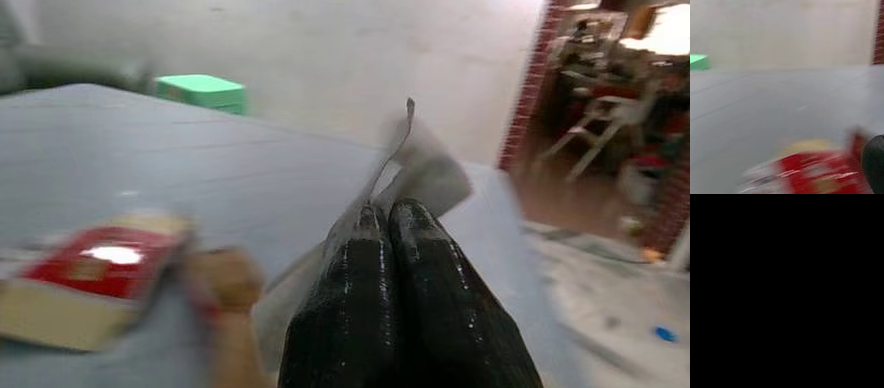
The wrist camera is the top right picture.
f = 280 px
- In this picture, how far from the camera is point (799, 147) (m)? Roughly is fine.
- 0.34 metres
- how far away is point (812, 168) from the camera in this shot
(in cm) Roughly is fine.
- 29 centimetres
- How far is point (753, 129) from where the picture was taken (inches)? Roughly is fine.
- 16 inches
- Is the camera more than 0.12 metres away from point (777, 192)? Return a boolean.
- true
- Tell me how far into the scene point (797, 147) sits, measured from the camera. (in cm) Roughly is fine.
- 34 centimetres
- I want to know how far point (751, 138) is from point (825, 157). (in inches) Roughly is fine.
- 5 inches
